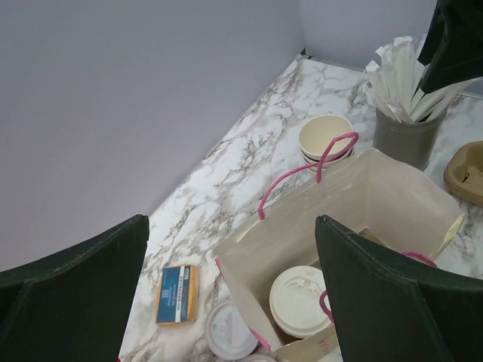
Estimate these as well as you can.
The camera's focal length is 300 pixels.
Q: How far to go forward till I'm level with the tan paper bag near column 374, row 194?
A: The tan paper bag near column 374, row 194: 15.2 cm.
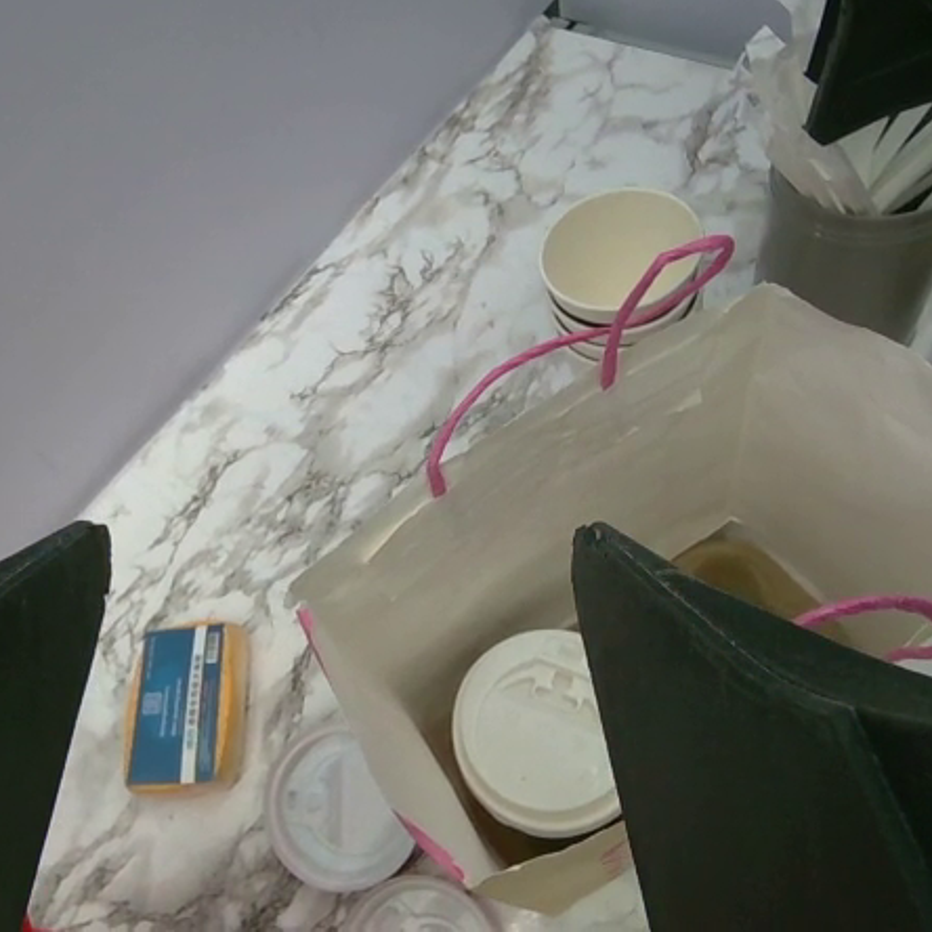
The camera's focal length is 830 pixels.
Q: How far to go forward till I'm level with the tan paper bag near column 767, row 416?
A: The tan paper bag near column 767, row 416: 15.3 cm.
